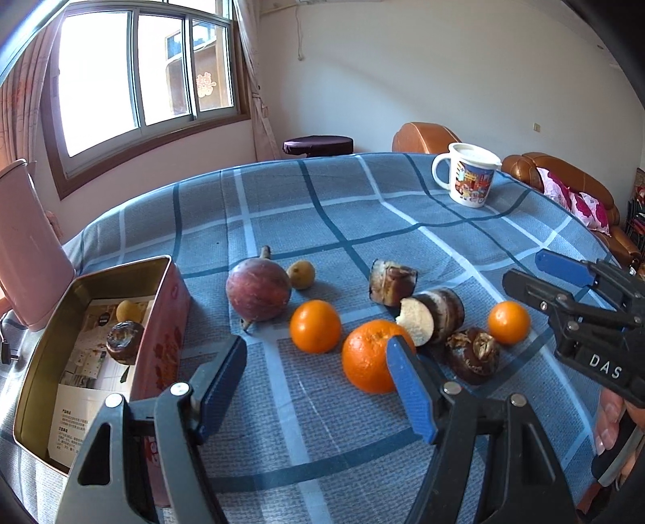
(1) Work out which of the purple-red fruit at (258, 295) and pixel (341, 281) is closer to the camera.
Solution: the purple-red fruit at (258, 295)
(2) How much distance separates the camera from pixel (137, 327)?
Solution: 160 millimeters
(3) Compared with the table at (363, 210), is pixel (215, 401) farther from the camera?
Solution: no
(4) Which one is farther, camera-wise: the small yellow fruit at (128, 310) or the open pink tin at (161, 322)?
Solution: the small yellow fruit
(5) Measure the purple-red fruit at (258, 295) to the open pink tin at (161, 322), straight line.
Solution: 76 millimeters
